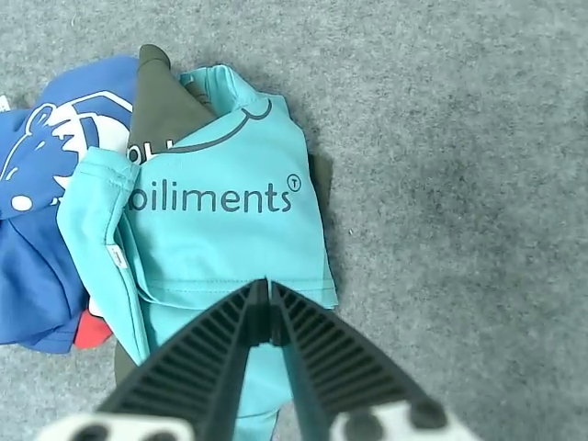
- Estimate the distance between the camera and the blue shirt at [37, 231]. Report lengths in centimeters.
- 26.5 cm
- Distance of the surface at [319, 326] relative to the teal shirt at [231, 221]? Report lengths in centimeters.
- 15.5 cm
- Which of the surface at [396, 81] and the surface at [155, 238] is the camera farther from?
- The surface at [396, 81]
